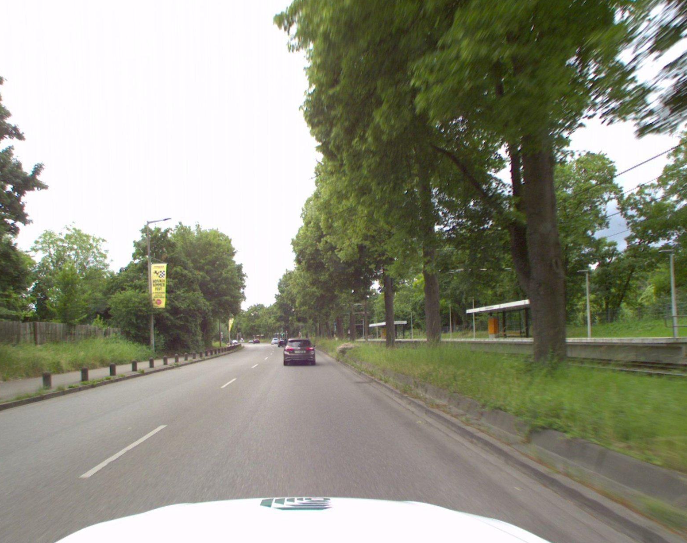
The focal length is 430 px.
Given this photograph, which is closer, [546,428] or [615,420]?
[615,420]

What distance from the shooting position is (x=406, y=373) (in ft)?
39.9

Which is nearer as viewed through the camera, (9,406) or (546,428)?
(546,428)

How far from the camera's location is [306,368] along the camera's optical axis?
20782 millimetres

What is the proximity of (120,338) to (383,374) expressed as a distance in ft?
78.6

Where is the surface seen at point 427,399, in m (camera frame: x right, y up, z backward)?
(1.76, -2.74, -9.30)

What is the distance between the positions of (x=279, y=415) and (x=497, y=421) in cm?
395

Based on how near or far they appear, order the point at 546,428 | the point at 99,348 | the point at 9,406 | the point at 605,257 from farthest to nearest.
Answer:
the point at 605,257 > the point at 99,348 > the point at 9,406 > the point at 546,428

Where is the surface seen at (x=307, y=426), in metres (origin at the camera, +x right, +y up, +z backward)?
(-0.65, -2.62, -7.08)

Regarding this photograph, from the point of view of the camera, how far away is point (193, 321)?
38.7m

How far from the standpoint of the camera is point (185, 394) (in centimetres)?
1134

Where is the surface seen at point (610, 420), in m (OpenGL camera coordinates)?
(2.94, -1.67, -5.04)

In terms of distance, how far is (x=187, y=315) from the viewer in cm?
3799

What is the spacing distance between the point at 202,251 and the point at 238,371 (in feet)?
122

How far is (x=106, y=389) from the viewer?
13.4 meters

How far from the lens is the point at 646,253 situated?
37.0 metres

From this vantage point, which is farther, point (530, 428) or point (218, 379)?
point (218, 379)

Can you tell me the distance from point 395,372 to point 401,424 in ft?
19.6

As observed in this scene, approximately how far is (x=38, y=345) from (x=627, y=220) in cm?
4273

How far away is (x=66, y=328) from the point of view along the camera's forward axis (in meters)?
23.3

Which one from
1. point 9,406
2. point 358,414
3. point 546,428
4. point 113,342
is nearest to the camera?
point 546,428

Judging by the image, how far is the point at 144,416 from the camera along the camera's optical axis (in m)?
7.89

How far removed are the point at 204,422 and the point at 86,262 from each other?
123 feet
